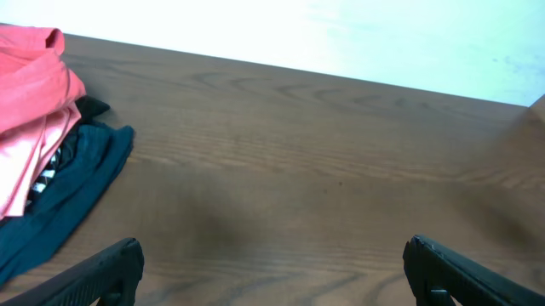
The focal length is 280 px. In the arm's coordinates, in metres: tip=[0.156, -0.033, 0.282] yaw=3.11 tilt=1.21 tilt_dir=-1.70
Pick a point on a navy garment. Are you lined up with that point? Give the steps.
Navy garment: at (35, 234)
Where the gripper would land if it went straight down: below the picture
Error right in the picture ≈ -0.220 m
Error up in the picture ≈ 0.104 m
Picture right, in the arm's axes = (cos(yaw), sin(yaw)) = (cos(3.11), sin(3.11)) = (-1.000, 0.032)
Picture up, in the arm's axes = (-sin(yaw), cos(yaw)) = (-0.032, -1.000)
Move = error right * picture right + error up * picture up = -0.220 * (-1.000, 0.032) + 0.104 * (-0.032, -1.000) = (0.217, -0.111) m
Target = tip + move = (0.156, -0.033) + (0.217, -0.111) = (0.373, -0.144) m
Distance to move = sqrt(0.217^2 + (-0.111)^2) = 0.244 m
Lined up (within 0.02 m)? 0.244 >= 0.02, so no
